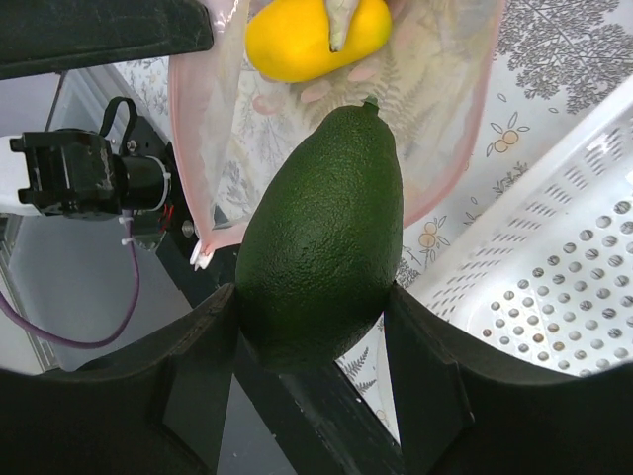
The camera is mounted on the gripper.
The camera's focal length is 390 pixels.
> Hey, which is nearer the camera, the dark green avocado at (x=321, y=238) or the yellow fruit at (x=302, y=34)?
the dark green avocado
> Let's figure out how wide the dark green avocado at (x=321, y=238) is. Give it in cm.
5.1 cm
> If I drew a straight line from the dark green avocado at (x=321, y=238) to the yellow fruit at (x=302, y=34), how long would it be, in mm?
221 mm
